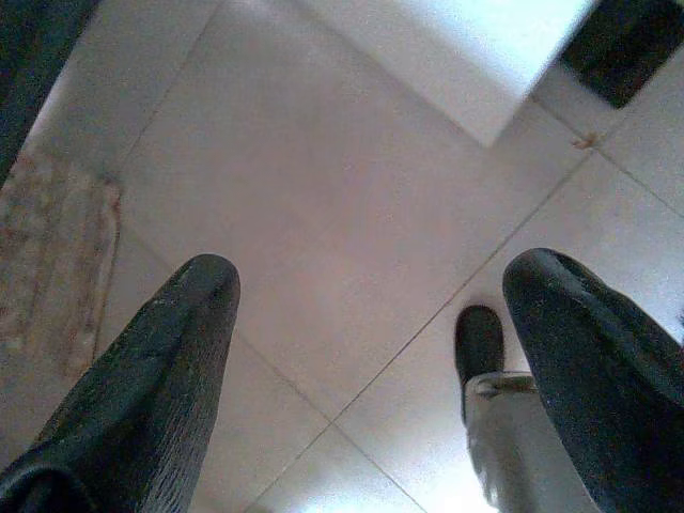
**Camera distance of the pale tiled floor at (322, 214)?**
~66.4 centimeters.

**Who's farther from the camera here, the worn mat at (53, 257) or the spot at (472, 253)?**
The worn mat at (53, 257).

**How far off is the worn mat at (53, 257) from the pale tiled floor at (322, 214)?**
~49.6 centimeters.

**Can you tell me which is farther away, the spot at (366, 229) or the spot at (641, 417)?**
The spot at (366, 229).

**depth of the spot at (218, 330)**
~8.8 centimeters.

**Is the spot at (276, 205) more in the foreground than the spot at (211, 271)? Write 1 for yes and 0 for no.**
0

